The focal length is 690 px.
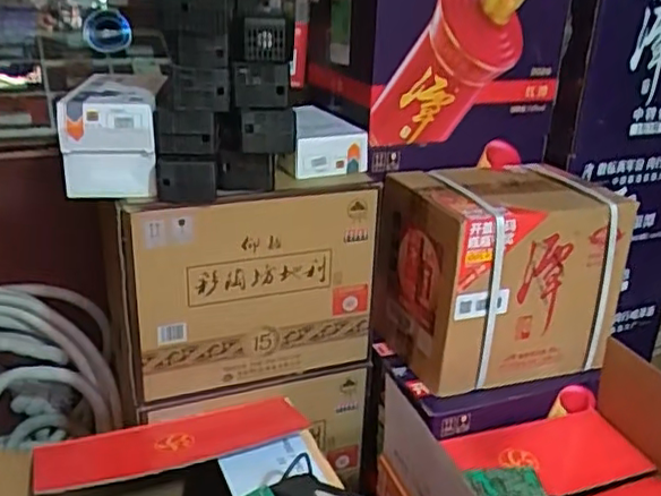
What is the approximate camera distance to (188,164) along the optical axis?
2.937 ft

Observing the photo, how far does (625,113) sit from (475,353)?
51.2cm

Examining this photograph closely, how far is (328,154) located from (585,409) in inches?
22.64

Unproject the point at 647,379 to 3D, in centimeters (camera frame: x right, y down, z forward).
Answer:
(46.7, 19.4, 101.2)

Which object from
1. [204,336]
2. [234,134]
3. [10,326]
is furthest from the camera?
[10,326]

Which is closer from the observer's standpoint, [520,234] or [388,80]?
[520,234]

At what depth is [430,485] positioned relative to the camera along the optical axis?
858 mm

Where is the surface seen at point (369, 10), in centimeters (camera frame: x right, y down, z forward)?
(6.0, -36.2, 105.1)

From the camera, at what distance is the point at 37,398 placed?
4.392 feet

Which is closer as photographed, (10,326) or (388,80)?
(388,80)

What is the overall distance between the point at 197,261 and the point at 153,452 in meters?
0.275

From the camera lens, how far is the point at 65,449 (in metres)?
0.951

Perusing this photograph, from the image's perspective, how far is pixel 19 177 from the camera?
1143mm

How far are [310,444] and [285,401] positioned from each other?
0.125 m

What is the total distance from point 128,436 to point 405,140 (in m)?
0.618

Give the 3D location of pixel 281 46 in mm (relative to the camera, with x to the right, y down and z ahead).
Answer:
(-65, -264, 905)

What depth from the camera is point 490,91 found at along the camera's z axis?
3.773 feet

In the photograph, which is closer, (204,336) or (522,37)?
(204,336)

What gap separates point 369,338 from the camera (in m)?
1.139

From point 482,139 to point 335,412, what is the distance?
52.7 centimetres

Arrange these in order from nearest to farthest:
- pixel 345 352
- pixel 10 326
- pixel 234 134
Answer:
pixel 234 134
pixel 345 352
pixel 10 326

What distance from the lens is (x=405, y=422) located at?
0.905 metres

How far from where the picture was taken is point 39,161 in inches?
46.92
